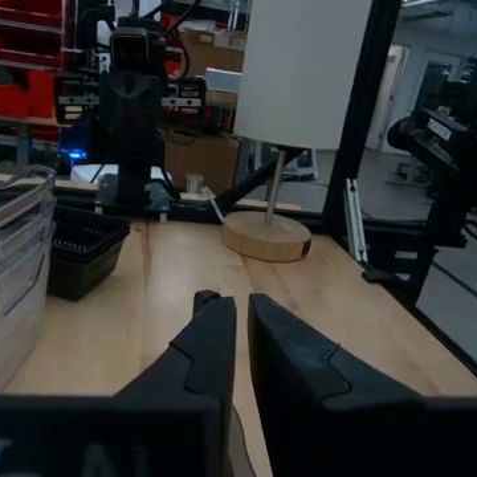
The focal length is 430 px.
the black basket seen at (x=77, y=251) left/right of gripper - Left.
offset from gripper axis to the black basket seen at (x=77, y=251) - 15.0 centimetres left, 10.8 centimetres down.
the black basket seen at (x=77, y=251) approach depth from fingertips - 32.7 centimetres.
